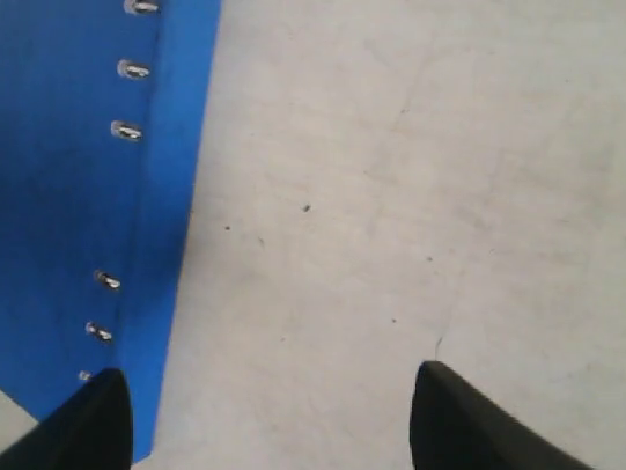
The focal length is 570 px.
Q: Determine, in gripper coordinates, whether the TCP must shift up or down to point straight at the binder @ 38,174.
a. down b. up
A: b
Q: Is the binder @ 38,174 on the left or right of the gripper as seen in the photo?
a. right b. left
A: b
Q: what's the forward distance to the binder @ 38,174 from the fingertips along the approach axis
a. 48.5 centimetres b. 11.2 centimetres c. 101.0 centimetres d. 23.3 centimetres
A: b
